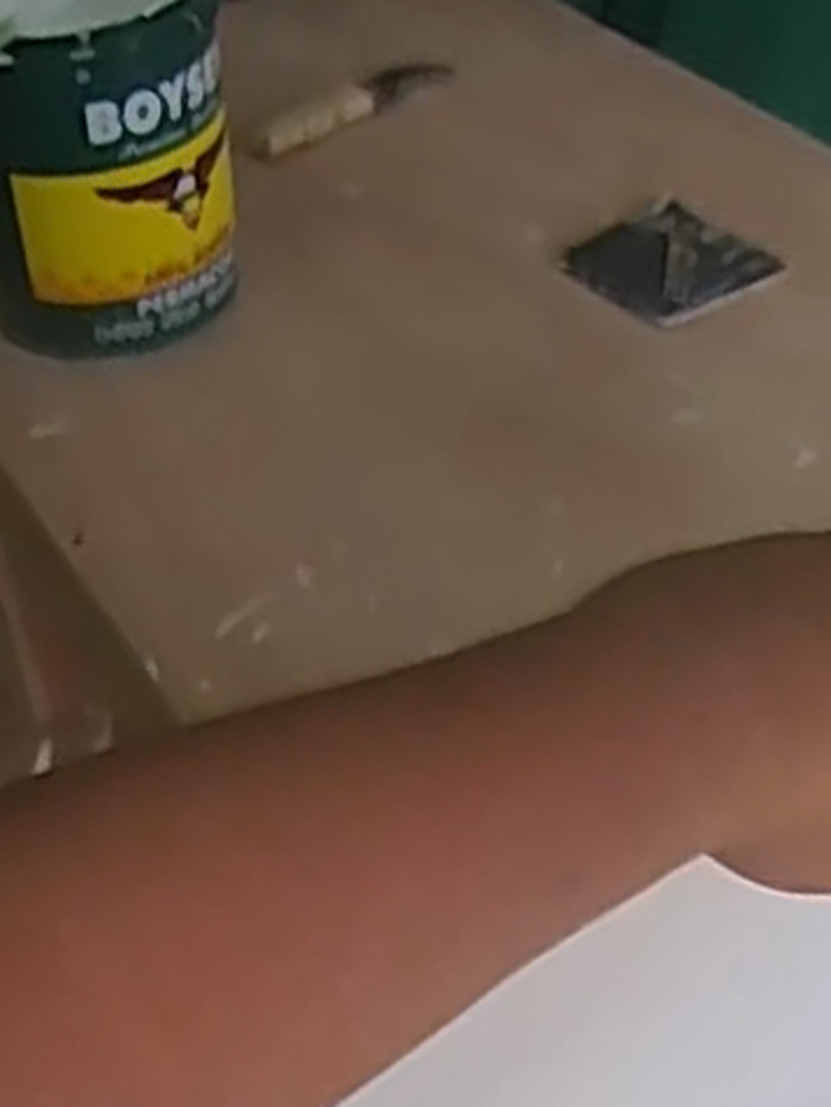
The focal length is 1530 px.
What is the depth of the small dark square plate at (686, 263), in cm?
95.2
